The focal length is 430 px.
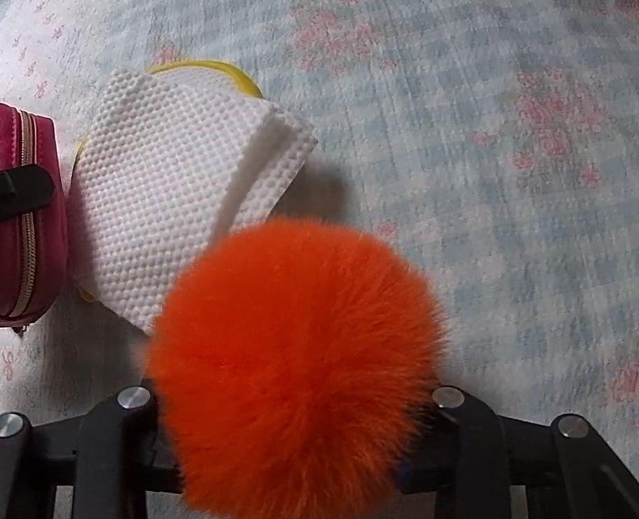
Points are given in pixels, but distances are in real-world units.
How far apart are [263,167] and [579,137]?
12.6cm

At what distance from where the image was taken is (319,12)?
0.196 metres

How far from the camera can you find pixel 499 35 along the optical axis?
166 mm

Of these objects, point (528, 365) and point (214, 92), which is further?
point (214, 92)

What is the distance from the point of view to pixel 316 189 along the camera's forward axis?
0.169 m

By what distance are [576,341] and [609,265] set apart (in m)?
0.030

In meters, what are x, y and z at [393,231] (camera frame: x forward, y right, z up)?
(0.157, 0.027, 0.010)

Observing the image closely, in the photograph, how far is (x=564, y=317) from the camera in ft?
0.433

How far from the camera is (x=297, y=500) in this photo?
70mm

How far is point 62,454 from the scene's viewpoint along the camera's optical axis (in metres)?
0.066

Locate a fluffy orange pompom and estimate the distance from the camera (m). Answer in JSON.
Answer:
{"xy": [297, 374], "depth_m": 0.076}

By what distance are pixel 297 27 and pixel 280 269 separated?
0.161 m

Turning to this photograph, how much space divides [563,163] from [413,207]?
0.063m

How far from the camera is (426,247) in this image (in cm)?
15.2

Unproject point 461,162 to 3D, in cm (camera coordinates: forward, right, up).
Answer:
(15.6, 5.5, 3.6)

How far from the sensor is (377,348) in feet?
0.268

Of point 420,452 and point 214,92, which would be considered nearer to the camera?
point 420,452

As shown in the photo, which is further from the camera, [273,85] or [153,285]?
[273,85]
